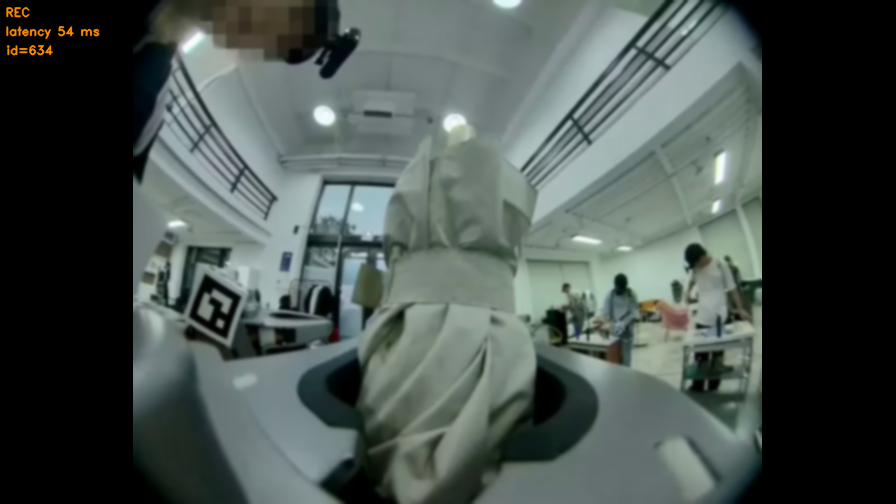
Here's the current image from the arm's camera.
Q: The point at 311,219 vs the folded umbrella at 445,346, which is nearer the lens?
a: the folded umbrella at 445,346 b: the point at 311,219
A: a
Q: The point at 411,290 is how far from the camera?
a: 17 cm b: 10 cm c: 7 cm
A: c
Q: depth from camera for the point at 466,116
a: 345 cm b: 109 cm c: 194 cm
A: a
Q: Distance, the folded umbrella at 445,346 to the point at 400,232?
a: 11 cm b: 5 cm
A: b
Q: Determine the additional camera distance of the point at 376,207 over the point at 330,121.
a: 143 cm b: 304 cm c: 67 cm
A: a
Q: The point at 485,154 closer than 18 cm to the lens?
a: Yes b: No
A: a
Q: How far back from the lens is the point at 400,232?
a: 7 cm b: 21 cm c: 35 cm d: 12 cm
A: a
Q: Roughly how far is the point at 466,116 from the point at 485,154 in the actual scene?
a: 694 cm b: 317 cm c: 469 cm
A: c
